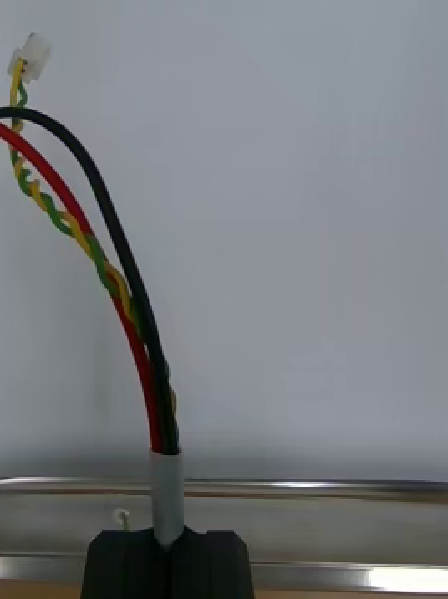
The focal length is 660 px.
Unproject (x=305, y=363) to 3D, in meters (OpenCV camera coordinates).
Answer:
(0.026, 0.020, 0.220)

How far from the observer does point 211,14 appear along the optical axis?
0.581 ft

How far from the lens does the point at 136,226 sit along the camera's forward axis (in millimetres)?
202

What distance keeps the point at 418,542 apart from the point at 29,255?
15.4 cm

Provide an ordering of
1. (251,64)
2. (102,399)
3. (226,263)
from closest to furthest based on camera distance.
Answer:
(251,64), (226,263), (102,399)

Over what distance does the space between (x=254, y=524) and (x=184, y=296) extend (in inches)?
3.13

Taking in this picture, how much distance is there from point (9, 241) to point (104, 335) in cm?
4.3

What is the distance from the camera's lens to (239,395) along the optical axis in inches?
8.86

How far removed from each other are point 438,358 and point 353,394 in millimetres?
29

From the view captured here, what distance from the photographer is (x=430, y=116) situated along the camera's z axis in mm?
188

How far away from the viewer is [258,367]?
0.724ft

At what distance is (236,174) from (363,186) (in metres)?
0.04

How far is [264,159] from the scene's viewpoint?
0.634ft

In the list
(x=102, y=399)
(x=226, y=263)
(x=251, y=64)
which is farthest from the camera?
(x=102, y=399)

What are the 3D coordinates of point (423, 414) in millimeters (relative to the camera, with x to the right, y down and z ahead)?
(65, 37, 226)

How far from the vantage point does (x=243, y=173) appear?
0.640ft

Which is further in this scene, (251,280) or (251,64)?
(251,280)

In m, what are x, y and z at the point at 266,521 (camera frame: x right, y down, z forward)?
(0.014, 0.072, 0.228)

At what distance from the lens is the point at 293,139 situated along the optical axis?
191 millimetres

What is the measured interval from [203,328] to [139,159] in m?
0.06

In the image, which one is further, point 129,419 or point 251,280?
point 129,419

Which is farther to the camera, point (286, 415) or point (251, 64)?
point (286, 415)

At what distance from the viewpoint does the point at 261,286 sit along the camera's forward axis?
0.21 metres
